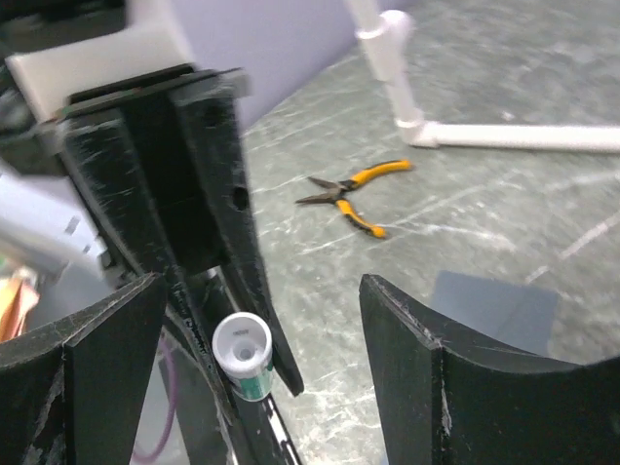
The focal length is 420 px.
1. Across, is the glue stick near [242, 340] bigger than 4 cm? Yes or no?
no
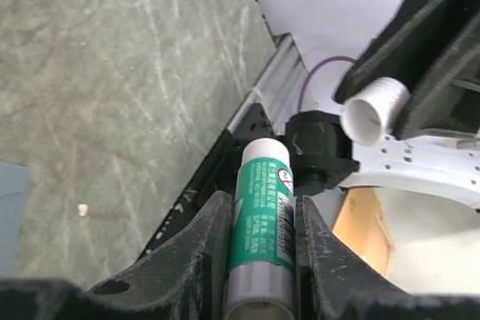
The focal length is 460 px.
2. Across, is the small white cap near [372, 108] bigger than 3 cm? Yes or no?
no
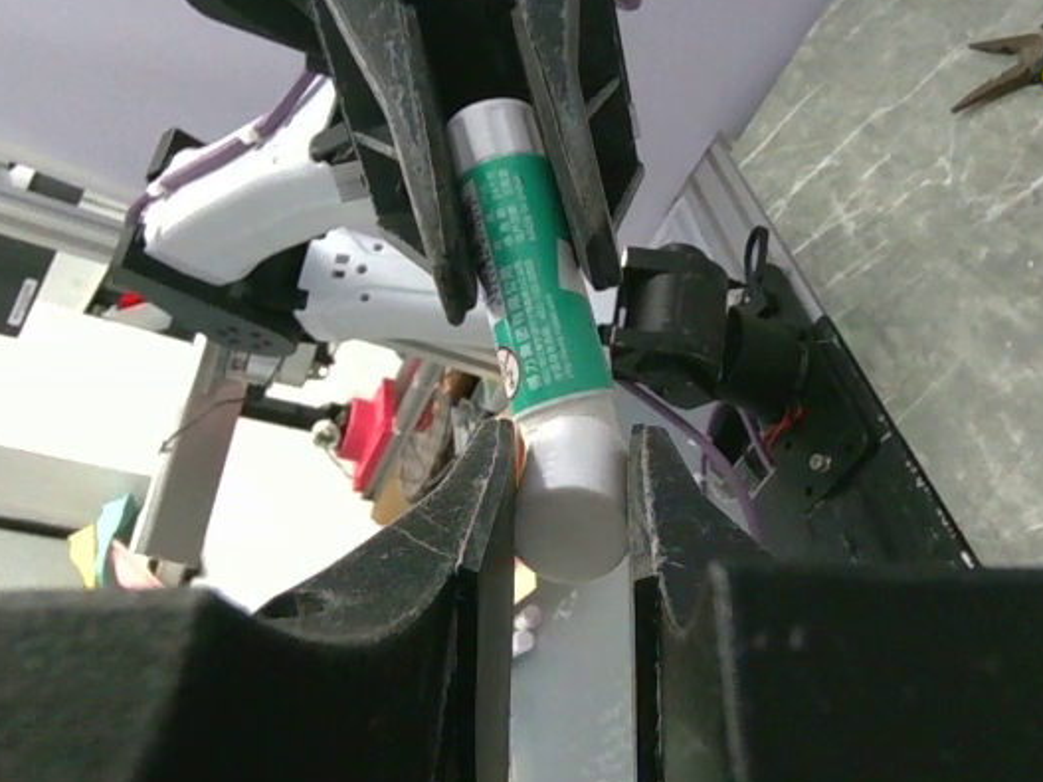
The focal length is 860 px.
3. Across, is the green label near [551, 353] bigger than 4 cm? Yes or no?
no
